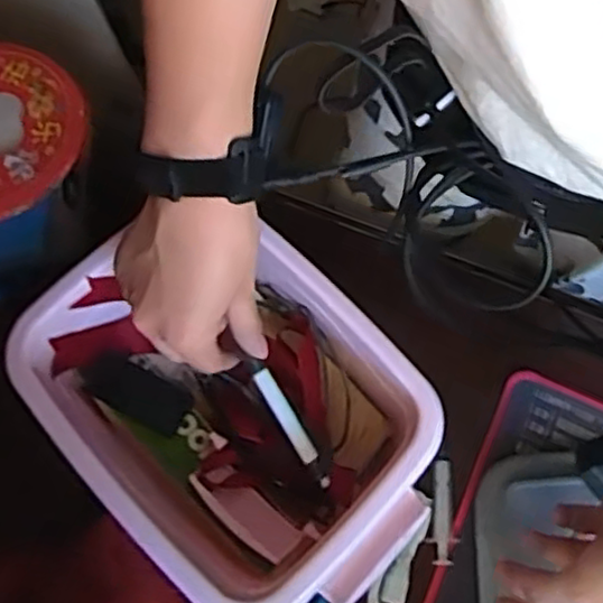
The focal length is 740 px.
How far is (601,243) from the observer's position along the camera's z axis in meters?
0.51

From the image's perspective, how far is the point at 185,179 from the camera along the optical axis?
385 millimetres

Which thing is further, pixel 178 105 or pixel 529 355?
pixel 529 355

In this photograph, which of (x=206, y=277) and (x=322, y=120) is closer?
(x=206, y=277)

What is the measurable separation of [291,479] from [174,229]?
8.74 inches

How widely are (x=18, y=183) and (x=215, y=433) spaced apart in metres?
0.23

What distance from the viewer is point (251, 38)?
0.39 m

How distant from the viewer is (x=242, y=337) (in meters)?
0.48

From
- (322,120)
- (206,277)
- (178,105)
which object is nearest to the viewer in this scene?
(178,105)

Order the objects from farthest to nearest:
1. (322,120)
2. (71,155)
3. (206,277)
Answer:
(322,120), (71,155), (206,277)

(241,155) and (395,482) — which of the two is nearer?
(241,155)

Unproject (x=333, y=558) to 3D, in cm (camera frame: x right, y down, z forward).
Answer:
(2.0, 14.4, 43.9)

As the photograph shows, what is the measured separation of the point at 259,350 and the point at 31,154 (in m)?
0.23

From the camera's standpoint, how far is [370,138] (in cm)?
64.2

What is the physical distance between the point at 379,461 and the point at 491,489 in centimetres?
8.5

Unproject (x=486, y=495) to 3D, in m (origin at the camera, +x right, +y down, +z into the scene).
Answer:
(0.136, 0.141, 0.546)

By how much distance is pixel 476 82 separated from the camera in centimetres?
39.0

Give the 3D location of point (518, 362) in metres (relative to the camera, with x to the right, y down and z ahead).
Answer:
(0.175, 0.049, 0.589)

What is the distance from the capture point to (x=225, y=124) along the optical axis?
1.261 feet

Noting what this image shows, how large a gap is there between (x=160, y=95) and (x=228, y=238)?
8.5 cm

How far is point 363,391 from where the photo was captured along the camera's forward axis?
0.56 m

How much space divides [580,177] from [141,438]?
34.4 cm

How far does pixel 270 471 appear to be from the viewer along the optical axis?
1.785 feet
